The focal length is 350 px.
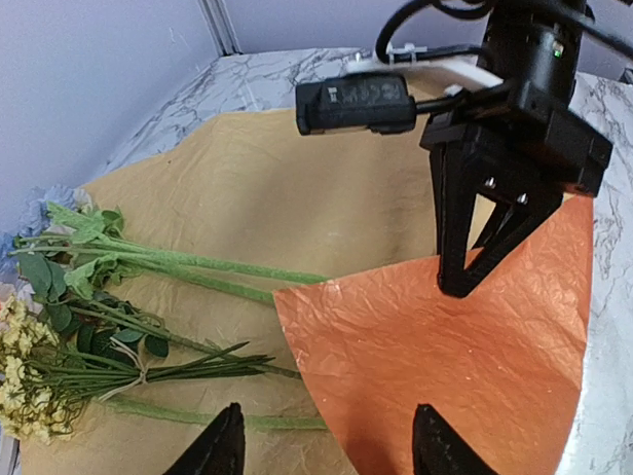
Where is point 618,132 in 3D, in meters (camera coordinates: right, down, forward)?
(0.327, -0.117, 0.266)

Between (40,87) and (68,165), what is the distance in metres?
0.119

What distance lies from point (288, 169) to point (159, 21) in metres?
0.420

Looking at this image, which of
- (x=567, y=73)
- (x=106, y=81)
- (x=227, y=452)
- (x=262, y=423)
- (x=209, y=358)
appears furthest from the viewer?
(x=106, y=81)

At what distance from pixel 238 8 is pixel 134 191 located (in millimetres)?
436

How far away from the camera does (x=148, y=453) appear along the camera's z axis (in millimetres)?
187

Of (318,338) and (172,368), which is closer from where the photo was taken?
(318,338)

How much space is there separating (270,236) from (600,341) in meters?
0.257

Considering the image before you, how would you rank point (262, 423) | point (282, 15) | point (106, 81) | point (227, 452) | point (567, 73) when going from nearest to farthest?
1. point (227, 452)
2. point (567, 73)
3. point (262, 423)
4. point (106, 81)
5. point (282, 15)

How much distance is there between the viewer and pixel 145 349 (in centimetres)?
23.2

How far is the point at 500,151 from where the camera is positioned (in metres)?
0.141

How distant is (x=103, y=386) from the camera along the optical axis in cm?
20.5

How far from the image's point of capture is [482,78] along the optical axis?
132 mm

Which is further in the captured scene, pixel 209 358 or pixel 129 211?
pixel 129 211

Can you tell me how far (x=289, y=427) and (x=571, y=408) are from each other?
16.9 cm

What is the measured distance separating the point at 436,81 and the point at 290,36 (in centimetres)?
53.8

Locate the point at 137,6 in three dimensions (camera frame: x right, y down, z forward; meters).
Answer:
(-0.292, -0.373, 0.425)

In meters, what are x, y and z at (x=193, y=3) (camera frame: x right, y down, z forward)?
(-0.232, -0.438, 0.523)

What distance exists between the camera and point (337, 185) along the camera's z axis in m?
0.297

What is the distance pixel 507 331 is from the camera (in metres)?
0.173

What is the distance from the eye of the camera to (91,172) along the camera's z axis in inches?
17.33

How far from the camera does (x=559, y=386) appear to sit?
0.501 feet

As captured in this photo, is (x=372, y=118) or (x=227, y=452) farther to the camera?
(x=372, y=118)
